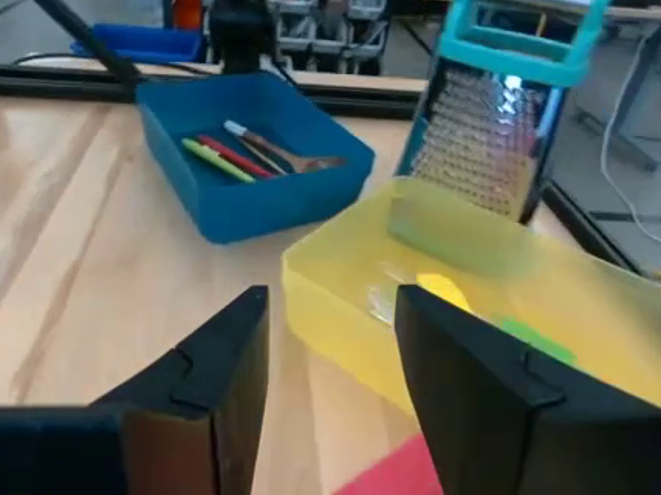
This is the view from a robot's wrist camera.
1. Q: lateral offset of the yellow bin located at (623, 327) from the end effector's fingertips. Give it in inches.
Right by 9.6 in.
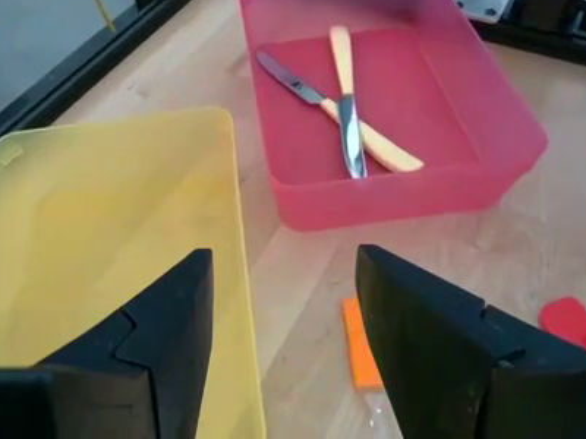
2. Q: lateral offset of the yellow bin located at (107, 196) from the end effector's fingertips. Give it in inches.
Left by 4.7 in.
